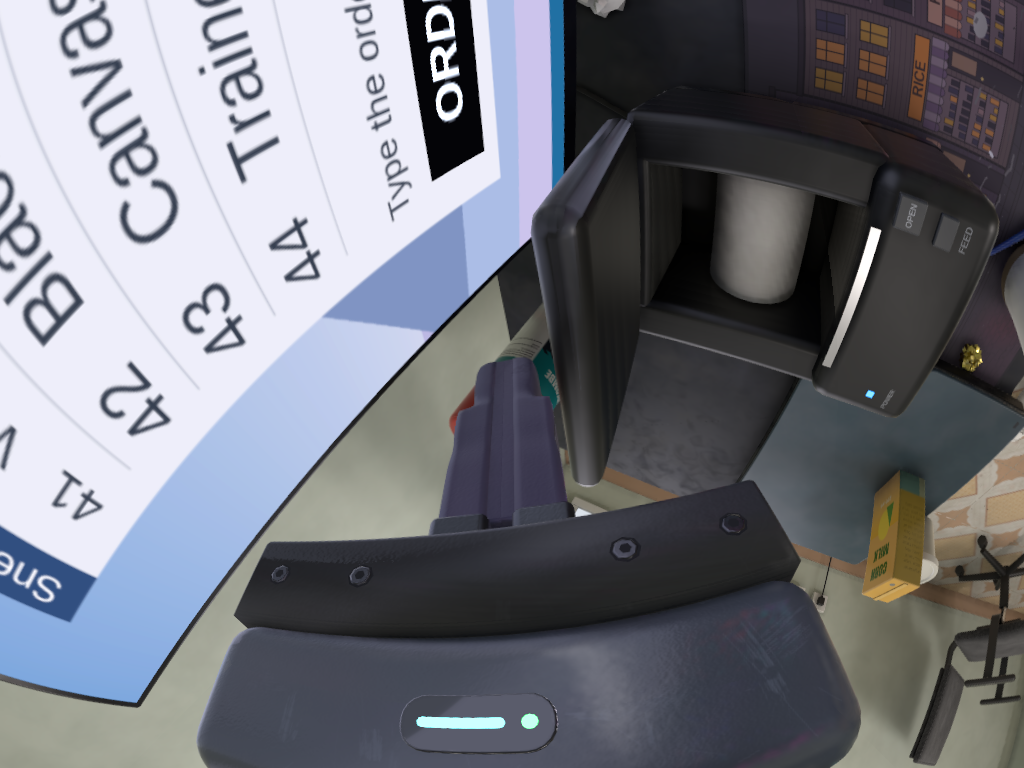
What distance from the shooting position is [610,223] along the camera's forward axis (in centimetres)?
12.5

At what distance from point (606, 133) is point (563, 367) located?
0.096 m

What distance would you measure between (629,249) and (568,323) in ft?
0.244

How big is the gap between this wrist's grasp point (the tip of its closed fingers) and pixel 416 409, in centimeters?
79.9

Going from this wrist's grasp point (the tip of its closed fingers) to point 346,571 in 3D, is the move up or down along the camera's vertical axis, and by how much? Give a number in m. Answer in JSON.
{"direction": "down", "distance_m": 0.029}

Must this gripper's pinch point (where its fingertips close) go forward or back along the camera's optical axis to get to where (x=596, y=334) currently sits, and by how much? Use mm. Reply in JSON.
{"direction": "back", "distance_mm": 27}

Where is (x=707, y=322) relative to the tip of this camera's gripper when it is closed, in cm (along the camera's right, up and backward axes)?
(11.6, 4.0, -7.2)

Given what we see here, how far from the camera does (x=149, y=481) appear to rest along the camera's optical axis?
80 mm

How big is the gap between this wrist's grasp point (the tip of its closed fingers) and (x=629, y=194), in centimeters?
9.6

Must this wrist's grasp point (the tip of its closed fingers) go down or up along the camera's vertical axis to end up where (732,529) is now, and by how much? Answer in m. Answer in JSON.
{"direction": "down", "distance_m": 0.019}

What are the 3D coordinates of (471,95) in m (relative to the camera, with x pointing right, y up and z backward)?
(-0.015, 0.109, -0.130)

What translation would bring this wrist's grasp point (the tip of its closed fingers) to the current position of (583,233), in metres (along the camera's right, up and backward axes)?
(0.018, 0.041, 0.054)

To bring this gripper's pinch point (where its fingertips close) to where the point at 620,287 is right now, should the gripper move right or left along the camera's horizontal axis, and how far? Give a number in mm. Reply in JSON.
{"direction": "right", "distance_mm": 43}

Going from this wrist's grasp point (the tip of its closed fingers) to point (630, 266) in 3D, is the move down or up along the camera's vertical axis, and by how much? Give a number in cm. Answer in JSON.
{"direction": "up", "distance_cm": 5.7}

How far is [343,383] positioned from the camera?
0.463 feet

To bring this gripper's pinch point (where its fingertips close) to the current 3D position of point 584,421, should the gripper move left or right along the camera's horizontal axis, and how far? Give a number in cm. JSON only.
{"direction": "right", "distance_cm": 2.7}

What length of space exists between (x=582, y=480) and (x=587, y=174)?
0.132 metres

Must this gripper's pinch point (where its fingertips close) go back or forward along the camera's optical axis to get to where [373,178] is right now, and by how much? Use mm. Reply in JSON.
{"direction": "back", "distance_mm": 40}

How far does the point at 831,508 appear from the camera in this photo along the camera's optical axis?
0.380 m

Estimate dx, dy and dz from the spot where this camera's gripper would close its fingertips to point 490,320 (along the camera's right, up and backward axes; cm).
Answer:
(-5.6, 16.8, -91.5)
